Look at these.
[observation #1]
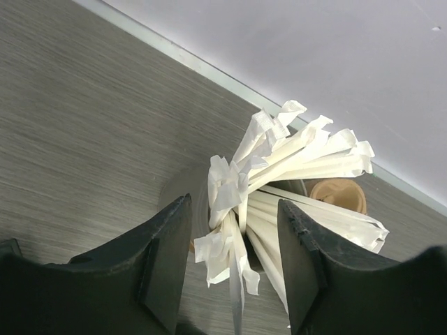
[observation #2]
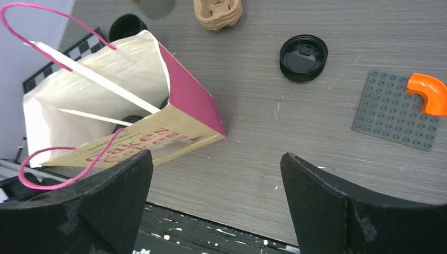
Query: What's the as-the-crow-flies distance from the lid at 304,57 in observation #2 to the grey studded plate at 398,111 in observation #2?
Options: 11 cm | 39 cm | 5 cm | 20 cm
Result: 20 cm
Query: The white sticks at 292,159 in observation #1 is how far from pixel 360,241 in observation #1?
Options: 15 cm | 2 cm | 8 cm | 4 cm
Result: 8 cm
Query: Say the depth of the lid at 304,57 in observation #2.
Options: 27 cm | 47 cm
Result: 47 cm
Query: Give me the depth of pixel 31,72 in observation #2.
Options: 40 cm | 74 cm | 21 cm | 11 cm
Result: 74 cm
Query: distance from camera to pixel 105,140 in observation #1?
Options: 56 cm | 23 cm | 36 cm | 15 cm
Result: 36 cm
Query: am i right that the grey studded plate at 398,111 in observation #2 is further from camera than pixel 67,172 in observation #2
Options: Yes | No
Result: No
